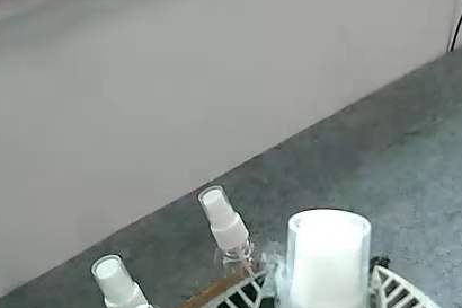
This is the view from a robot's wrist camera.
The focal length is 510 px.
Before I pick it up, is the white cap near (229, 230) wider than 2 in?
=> Nope.
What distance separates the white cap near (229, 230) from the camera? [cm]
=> That's 34.5 cm.
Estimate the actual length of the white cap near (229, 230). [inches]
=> About 1.8 in.
